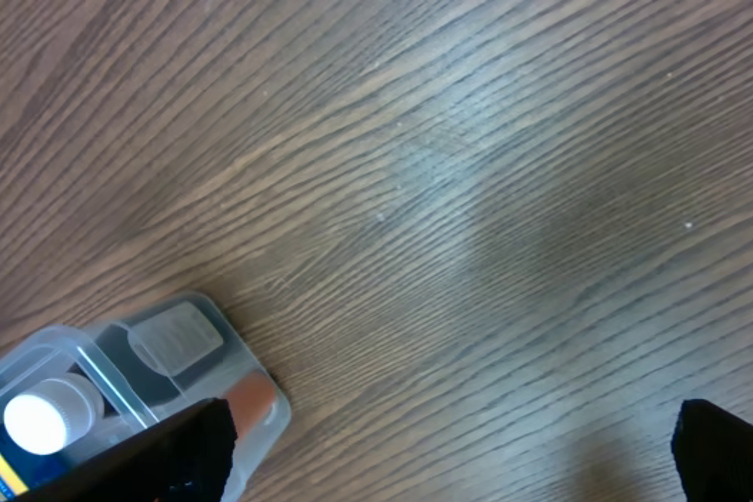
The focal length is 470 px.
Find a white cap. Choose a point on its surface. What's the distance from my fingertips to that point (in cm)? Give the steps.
Where the fingertips would meet: pixel (446, 426), depth ~ 9.5 cm
White cap: pixel (56, 409), depth ~ 20.0 cm
Forward = object depth - fingertip depth = 20.0 - 9.5 = 10.5 cm
Right of the fingertips ~ -17.0 cm
Down from the fingertips ~ 3.2 cm
Distance = sqrt(forward**2 + right**2 + down**2) = sqrt(10.5**2 + (-17.0)**2 + 3.2**2) = 20.2 cm
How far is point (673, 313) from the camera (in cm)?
26.0
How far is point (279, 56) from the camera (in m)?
0.26
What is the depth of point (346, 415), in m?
0.31
